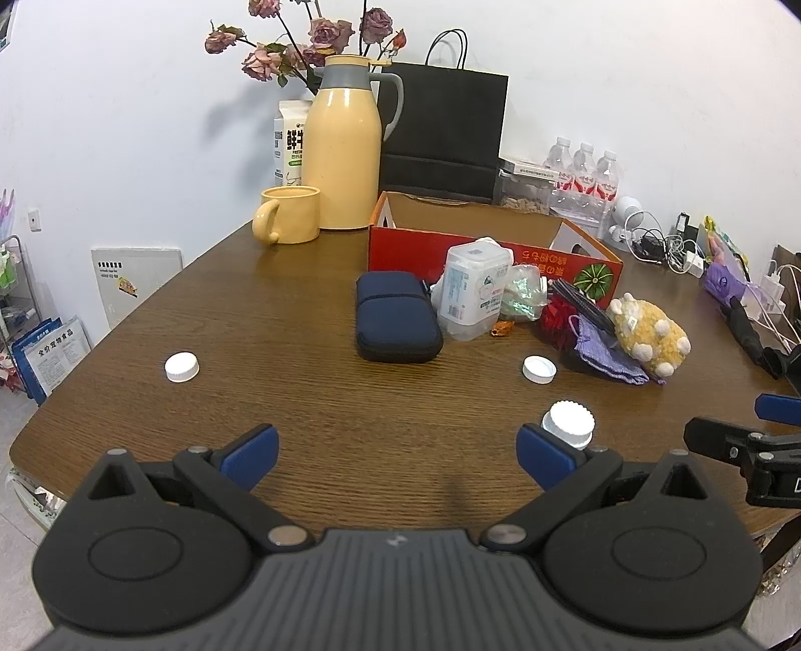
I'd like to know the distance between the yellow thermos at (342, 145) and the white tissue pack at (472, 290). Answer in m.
~0.382 meters

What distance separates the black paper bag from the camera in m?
~0.663 meters

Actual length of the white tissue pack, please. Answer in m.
~0.108 meters

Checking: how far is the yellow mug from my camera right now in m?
~0.526 meters

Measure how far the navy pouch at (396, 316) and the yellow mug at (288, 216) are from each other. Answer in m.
~0.301 meters

